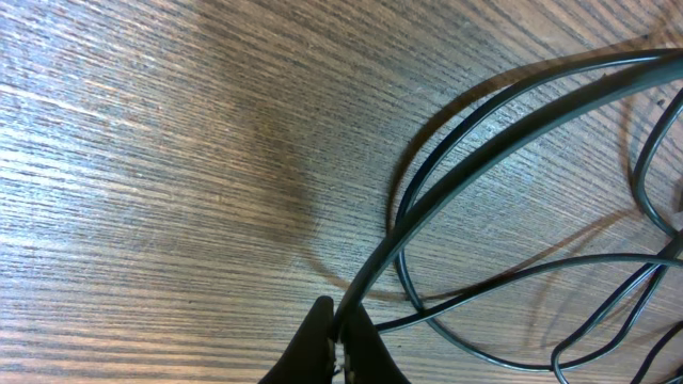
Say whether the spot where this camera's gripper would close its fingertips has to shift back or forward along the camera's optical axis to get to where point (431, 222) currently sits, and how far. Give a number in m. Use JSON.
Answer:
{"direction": "forward", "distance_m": 0.020}

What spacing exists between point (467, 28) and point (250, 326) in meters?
0.11

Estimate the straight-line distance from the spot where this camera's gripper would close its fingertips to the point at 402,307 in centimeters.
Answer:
4.9

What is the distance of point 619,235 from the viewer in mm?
155

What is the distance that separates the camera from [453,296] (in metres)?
0.14

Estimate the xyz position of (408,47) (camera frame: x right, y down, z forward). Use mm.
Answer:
(16, -35, 83)

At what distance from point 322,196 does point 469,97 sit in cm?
4.9

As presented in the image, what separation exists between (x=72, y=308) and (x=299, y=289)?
0.207ft

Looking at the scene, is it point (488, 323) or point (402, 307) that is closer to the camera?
point (402, 307)

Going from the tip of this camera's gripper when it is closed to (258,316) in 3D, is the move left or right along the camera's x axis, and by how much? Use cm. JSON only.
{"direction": "left", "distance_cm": 2.7}

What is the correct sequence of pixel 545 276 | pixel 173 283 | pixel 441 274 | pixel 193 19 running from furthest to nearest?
pixel 545 276
pixel 441 274
pixel 173 283
pixel 193 19

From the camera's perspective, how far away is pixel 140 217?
85 mm

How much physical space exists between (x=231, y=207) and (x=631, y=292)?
222 mm

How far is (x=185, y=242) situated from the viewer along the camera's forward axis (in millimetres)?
93

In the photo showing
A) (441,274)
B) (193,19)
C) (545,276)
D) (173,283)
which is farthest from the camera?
(545,276)

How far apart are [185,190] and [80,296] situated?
0.141ft

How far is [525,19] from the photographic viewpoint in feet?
0.29

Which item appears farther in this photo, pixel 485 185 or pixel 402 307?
pixel 402 307

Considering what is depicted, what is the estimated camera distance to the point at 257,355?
126 mm

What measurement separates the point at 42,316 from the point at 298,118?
8.7cm

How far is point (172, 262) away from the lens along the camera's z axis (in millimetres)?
95

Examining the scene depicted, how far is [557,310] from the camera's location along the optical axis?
0.577 ft

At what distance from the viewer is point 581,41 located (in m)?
0.10

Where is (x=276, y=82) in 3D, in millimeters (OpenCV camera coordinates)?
(-15, -25, 78)

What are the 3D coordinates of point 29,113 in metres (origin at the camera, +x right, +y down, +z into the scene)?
(-0.062, -0.016, 0.068)

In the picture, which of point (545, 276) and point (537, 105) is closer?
point (537, 105)

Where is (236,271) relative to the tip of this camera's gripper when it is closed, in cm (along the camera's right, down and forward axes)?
(-3.0, -1.0, 0.8)
